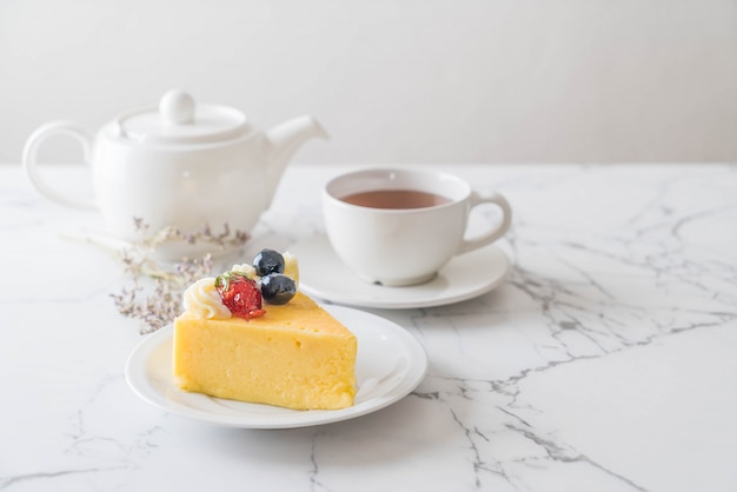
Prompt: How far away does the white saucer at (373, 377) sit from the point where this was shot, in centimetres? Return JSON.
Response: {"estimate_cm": 80.3}

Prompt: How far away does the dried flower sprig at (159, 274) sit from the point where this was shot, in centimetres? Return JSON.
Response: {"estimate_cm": 93.5}

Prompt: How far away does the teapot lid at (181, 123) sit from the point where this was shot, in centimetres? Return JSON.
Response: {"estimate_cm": 97.3}

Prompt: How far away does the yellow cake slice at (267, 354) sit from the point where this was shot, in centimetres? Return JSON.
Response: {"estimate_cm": 78.2}

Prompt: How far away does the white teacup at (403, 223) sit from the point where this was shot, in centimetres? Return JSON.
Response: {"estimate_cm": 90.0}

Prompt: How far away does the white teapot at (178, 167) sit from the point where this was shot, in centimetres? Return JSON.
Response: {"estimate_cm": 94.8}

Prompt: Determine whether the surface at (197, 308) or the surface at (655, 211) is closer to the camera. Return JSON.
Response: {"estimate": "surface at (197, 308)"}

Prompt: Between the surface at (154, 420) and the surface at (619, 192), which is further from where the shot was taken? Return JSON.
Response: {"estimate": "surface at (619, 192)"}

